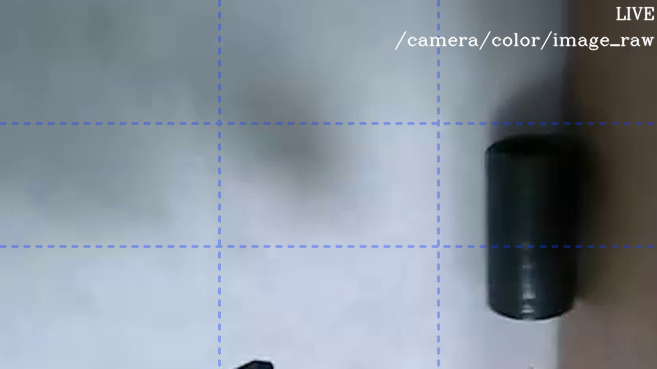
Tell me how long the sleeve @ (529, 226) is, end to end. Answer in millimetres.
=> Roughly 38 millimeters.
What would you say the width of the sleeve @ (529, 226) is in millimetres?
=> Roughly 19 millimeters.
